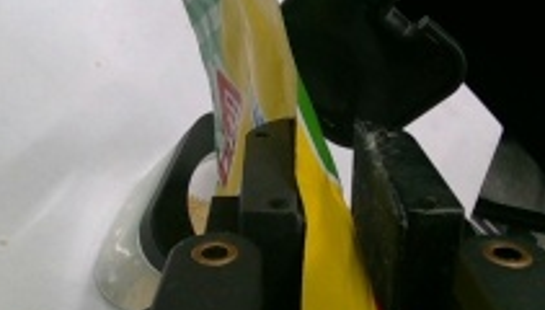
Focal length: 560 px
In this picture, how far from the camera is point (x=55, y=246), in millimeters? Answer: 262 millimeters
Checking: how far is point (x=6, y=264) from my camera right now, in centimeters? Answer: 24.7 centimeters
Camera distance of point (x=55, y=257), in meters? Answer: 0.260 meters
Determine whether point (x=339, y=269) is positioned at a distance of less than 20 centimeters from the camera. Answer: Yes
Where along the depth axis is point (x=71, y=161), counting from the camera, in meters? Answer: 0.282 meters
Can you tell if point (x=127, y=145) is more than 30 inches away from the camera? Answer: No
